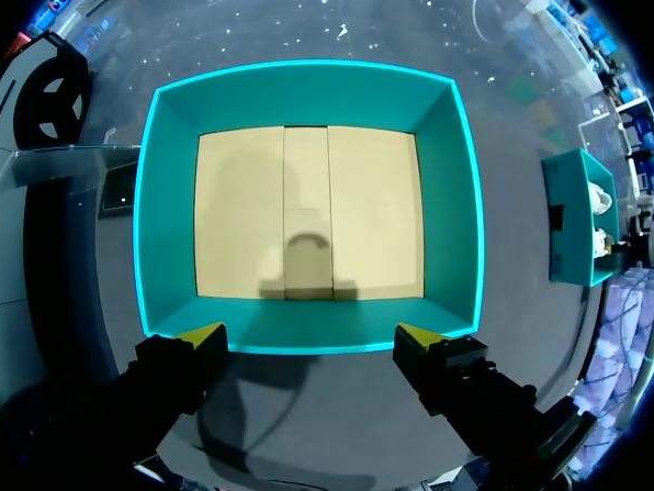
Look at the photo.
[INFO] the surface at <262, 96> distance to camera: 24.4 cm
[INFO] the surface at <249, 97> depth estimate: 24.2 cm
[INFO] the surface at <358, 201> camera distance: 33.3 cm
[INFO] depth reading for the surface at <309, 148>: 32.6 cm
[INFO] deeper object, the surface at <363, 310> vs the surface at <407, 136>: the surface at <407, 136>
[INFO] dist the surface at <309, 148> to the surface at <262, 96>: 10.9 cm
